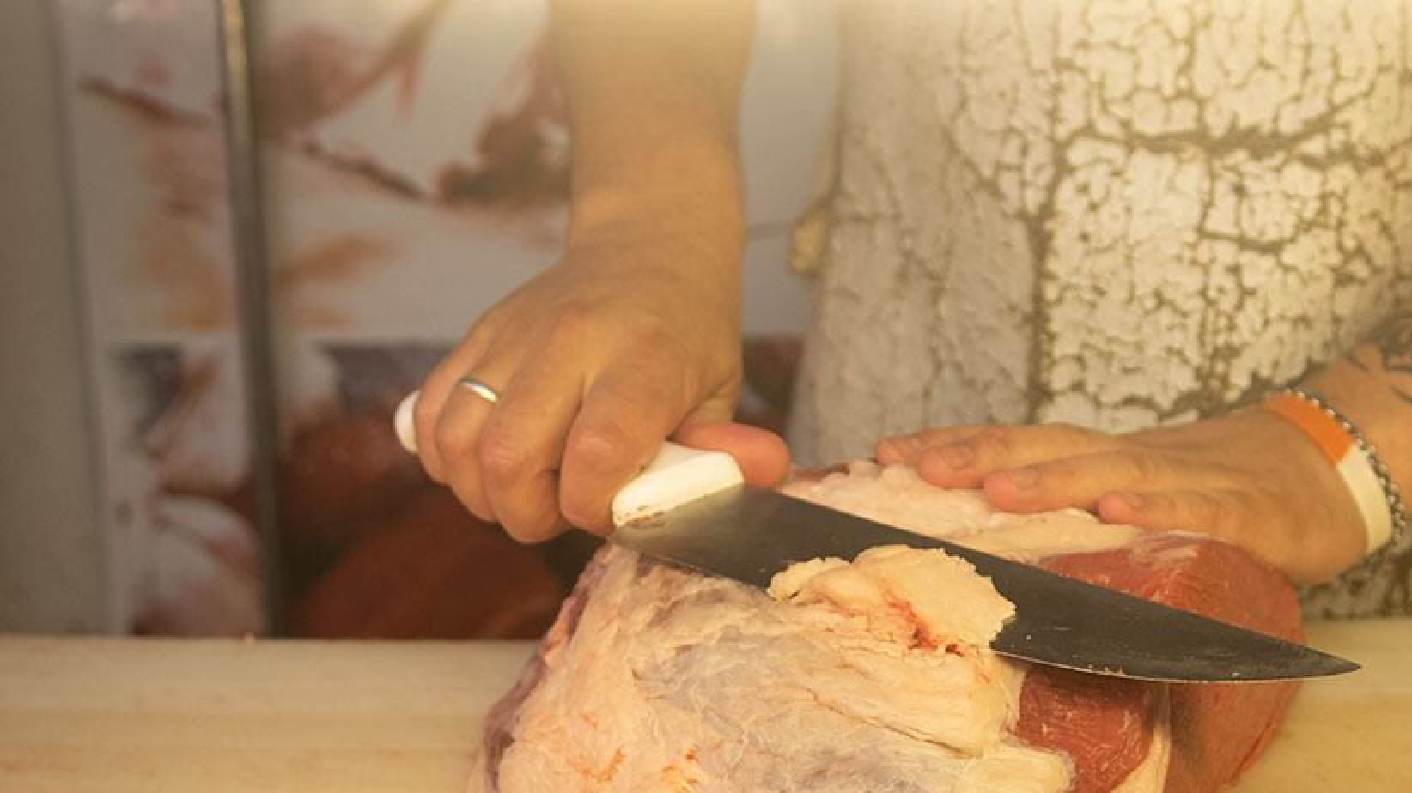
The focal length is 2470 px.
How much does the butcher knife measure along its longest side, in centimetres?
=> About 36.8 cm, I think.
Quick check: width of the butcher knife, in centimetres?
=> I'd put it at 4.4 cm.
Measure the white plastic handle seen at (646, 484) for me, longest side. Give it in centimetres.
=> It comes to about 13.6 cm.
